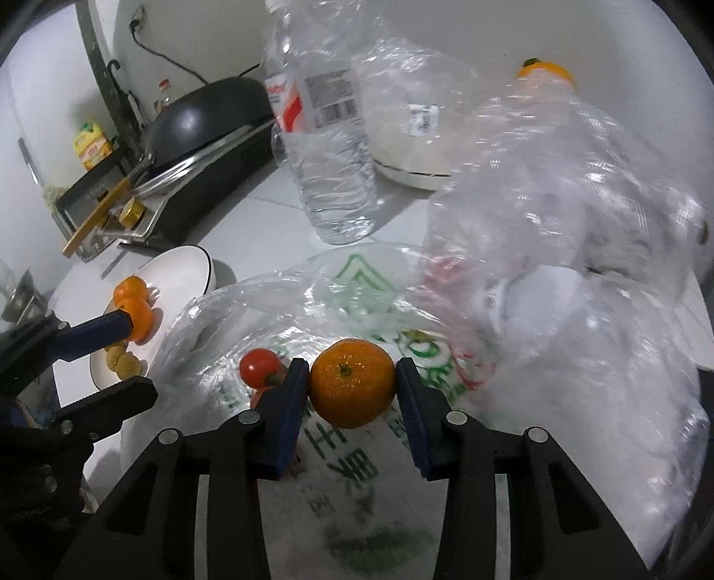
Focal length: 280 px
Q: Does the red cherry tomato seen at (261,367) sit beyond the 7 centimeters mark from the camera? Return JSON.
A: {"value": true}
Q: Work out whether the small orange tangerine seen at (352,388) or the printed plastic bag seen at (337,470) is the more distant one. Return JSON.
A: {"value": "printed plastic bag"}
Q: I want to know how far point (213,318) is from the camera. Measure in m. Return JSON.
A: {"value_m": 0.157}
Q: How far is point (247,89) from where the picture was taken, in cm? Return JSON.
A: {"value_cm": 36.6}
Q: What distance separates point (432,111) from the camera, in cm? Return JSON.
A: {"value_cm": 22.7}
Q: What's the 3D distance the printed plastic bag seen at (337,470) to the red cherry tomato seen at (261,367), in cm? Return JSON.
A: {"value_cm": 7.4}
